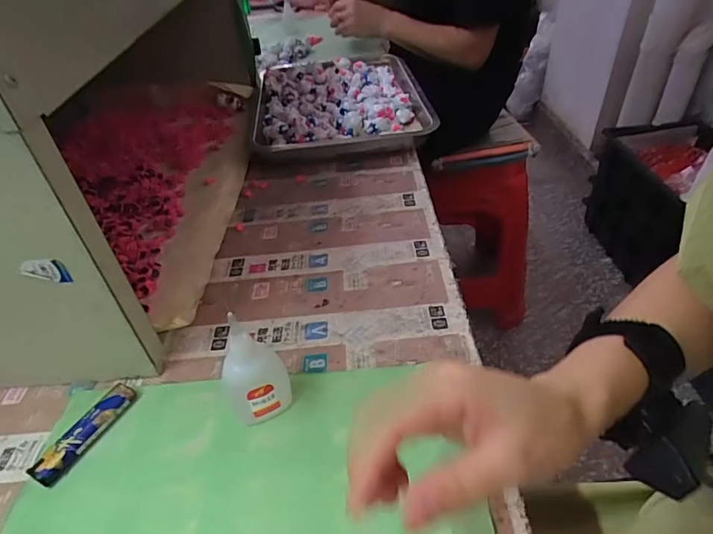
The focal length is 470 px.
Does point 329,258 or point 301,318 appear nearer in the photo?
point 301,318

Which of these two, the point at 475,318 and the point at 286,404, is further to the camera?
the point at 475,318

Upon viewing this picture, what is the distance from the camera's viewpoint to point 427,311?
1.347ft

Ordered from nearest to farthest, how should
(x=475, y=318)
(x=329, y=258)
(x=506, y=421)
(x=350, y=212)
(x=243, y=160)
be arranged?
(x=506, y=421) → (x=329, y=258) → (x=350, y=212) → (x=243, y=160) → (x=475, y=318)

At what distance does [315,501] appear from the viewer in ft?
0.961

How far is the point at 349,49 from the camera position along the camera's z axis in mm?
1033

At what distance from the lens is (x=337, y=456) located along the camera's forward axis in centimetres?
31.4

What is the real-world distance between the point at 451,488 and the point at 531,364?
117.2 cm

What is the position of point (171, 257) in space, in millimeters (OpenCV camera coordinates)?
(-194, -10, 488)

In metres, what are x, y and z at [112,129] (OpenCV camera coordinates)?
(-0.383, -0.216, 0.731)

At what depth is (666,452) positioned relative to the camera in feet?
0.823

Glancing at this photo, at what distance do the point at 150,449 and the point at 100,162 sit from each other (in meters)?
0.448

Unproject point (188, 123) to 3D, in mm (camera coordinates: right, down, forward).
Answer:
(-273, -233, 757)

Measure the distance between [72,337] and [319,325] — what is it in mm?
190

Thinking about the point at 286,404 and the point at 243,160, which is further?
the point at 243,160

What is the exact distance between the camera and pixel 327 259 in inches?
18.92

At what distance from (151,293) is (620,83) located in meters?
1.969

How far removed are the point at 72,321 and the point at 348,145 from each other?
39.6 centimetres

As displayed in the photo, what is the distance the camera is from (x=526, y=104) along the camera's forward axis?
7.746ft

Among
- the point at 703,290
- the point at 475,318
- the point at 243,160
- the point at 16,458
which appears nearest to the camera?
the point at 703,290

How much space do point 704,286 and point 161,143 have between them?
0.709m

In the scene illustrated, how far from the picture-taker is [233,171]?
2.071 feet

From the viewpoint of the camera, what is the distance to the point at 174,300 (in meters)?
0.430
